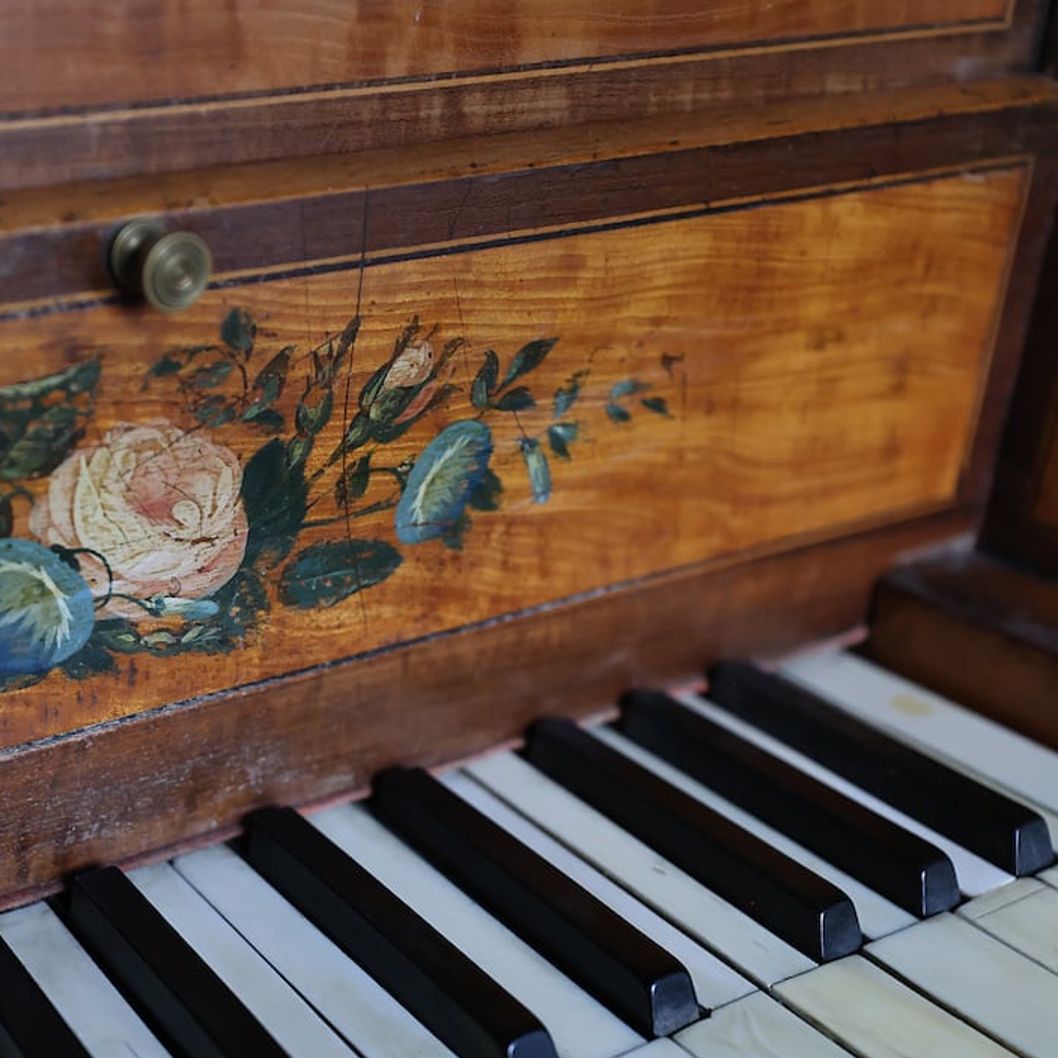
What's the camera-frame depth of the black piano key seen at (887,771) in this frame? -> 43.5 cm
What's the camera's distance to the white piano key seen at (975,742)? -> 46.0 cm
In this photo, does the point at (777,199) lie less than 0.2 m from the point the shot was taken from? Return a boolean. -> false
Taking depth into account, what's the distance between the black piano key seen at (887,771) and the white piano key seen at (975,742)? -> 3.7 cm
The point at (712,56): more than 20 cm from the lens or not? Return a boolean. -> true
